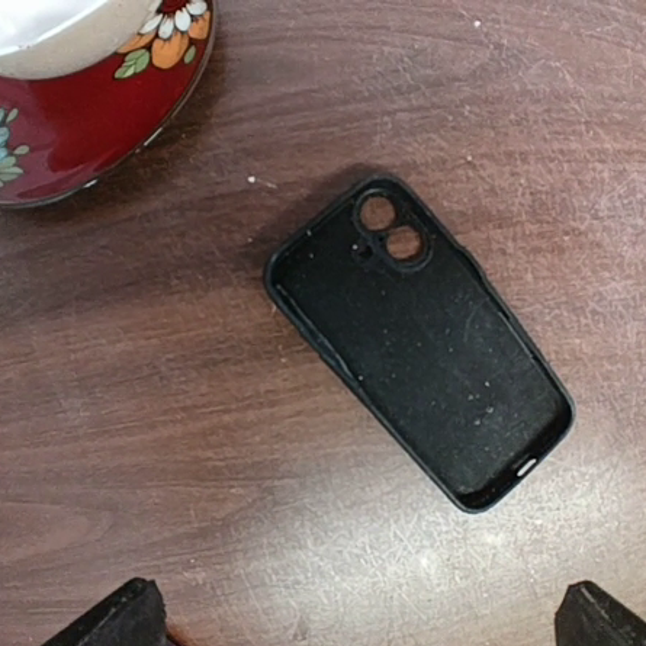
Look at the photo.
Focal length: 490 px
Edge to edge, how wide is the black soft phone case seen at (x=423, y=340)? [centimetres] around 7.8 cm
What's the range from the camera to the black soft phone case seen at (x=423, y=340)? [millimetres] around 213 mm
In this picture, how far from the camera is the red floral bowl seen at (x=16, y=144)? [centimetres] around 17.4 cm
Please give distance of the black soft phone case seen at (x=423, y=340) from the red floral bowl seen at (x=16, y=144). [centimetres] around 21.2 cm
